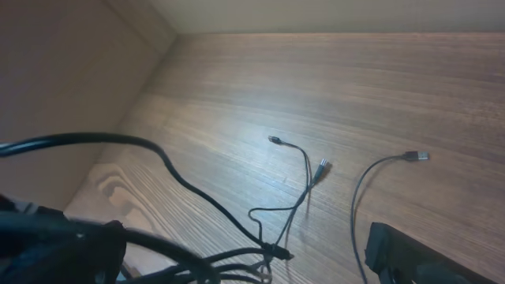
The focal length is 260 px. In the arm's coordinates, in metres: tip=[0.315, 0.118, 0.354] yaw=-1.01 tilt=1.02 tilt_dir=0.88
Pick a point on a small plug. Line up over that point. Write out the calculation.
Small plug: pixel (413, 156)
Going straight down, the gripper lands at: (365, 273)
Gap right in the image ≈ 0.108 m
Gap up in the image ≈ 0.170 m
Image right, in the arm's axes = (cos(yaw), sin(yaw)) = (cos(-1.01), sin(-1.01)) = (0.532, -0.847)
Image up, in the arm's axes = (-sin(yaw), cos(yaw)) = (0.847, 0.532)
Move = gap right × image right + gap up × image up = 0.108 × (0.532, -0.847) + 0.170 × (0.847, 0.532) = (0.201, -0.001) m
Target = tip + move = (0.315, 0.118) + (0.201, -0.001) = (0.516, 0.117) m
Distance to move = √(0.201² + (-0.001)²) = 0.201 m
Lined up before the move (within 0.02 m)? 0.201 ≥ 0.02, so no
